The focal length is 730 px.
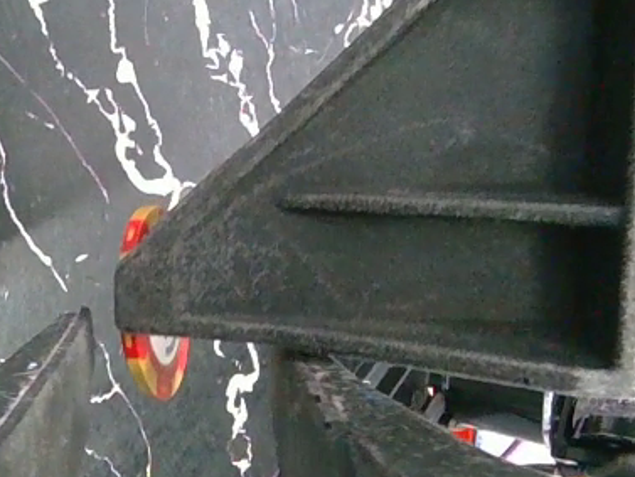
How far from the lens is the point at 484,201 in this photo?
0.105 meters

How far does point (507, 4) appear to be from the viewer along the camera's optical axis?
0.106 metres

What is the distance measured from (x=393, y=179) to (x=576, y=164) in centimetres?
2.5

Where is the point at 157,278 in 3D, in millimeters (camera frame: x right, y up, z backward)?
(-28, -7, -122)

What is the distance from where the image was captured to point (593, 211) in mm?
101

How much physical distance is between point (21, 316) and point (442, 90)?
0.435 ft

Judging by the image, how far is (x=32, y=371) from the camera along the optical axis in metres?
0.105

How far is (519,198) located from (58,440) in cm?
7.3

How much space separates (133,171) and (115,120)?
17 millimetres

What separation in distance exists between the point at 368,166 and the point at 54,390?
2.26 inches

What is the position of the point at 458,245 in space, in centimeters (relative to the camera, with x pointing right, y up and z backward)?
(2.0, -0.1, -11.2)

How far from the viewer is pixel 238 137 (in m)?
0.262

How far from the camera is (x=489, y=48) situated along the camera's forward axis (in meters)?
0.107

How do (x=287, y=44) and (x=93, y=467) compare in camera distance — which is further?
(x=287, y=44)

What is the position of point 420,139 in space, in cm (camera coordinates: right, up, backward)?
(1.4, 1.4, -11.1)

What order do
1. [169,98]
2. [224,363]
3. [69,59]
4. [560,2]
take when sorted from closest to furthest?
[560,2]
[69,59]
[169,98]
[224,363]

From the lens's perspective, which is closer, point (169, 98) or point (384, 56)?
point (384, 56)

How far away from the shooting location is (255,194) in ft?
0.383

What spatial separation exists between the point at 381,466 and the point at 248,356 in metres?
0.205

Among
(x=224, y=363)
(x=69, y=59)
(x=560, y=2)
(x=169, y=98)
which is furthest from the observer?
(x=224, y=363)

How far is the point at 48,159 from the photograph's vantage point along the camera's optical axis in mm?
192

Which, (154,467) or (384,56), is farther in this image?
(154,467)

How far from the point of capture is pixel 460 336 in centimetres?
11.1
